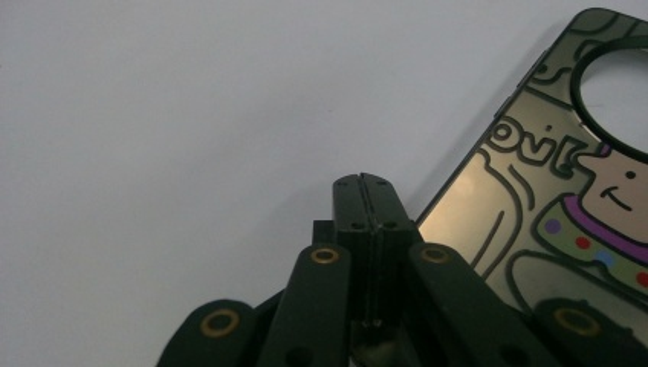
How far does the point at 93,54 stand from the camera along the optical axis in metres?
0.176

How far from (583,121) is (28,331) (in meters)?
0.209

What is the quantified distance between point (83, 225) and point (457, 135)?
0.151 metres

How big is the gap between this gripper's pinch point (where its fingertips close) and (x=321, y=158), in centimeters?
2.7

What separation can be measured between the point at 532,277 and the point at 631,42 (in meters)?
0.110

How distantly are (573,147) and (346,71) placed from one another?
9.2 cm

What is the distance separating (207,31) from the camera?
172 millimetres

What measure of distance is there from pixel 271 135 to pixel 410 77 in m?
0.065

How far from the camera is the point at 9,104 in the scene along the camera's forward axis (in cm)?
16.7

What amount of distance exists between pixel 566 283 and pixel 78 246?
16.2 cm

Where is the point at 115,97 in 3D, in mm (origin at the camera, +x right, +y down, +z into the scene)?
(-102, -42, 160)

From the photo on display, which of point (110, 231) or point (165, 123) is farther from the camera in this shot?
point (165, 123)

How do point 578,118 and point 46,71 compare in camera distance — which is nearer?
point 578,118

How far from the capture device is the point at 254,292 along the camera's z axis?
11.1cm

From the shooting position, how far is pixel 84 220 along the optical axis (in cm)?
13.1

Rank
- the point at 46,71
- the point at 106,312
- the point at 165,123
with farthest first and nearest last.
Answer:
the point at 46,71 → the point at 165,123 → the point at 106,312

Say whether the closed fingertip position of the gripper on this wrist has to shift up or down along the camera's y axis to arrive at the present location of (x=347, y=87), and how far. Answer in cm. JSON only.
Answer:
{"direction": "up", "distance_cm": 4.9}

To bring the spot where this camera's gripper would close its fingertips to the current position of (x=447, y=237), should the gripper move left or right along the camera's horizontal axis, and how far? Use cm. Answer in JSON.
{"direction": "right", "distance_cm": 2.6}

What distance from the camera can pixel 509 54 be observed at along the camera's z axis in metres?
0.142

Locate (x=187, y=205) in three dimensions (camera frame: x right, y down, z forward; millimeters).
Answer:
(-53, 9, 129)

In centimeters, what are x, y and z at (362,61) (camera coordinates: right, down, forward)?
(1.7, -5.5, 15.0)

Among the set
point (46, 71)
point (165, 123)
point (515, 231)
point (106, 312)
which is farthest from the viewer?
point (46, 71)

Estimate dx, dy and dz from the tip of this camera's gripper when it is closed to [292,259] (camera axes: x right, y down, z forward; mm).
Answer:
(-20, 18, 1)

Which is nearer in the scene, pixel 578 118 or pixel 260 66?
pixel 578 118

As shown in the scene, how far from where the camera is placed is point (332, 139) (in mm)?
134

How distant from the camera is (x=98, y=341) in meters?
0.110

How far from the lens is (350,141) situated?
132mm
